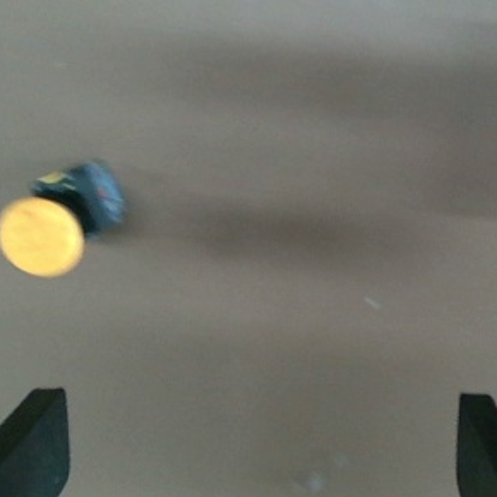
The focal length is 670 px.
Looking through the camera, the yellow button at pixel x=40, y=235 is about 31.1 centimetres away.
From the image, the width of the yellow button at pixel x=40, y=235 is estimated at 4.1 centimetres.
